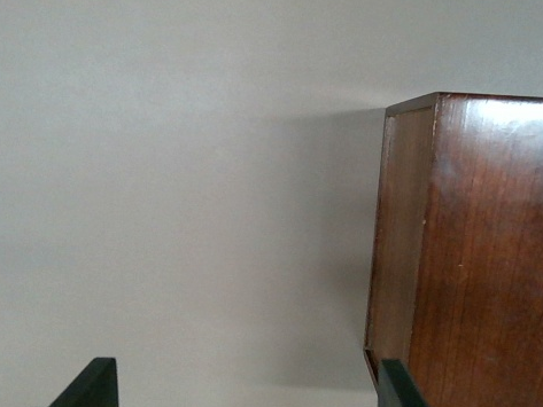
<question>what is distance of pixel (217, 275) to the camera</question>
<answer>Approximately 0.630 m</answer>
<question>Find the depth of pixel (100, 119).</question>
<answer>Approximately 0.606 m</answer>
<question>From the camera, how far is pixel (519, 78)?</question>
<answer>Approximately 0.576 m</answer>
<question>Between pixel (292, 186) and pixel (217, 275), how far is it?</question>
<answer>Approximately 0.165 m</answer>
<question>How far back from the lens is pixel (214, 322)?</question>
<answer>Approximately 0.640 m</answer>
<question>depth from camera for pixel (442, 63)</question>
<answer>Approximately 0.577 m</answer>
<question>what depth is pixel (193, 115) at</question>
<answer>Approximately 0.601 m</answer>
